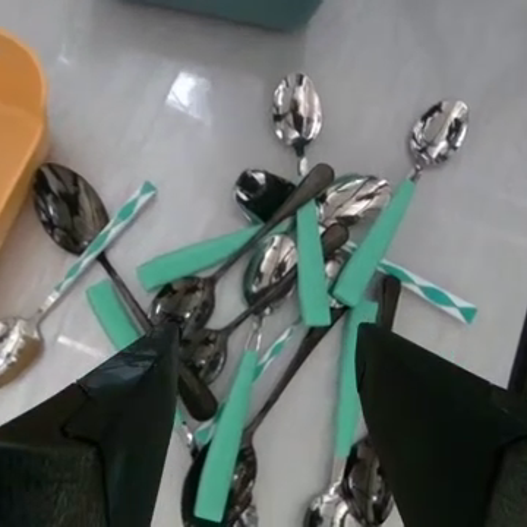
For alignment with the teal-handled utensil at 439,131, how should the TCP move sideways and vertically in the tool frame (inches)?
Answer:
right: 6.3 in, then up: 1.2 in
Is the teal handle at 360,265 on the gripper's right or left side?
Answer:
right
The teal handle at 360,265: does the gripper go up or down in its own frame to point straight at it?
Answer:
down
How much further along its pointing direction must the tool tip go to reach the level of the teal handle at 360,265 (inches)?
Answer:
8.6 in
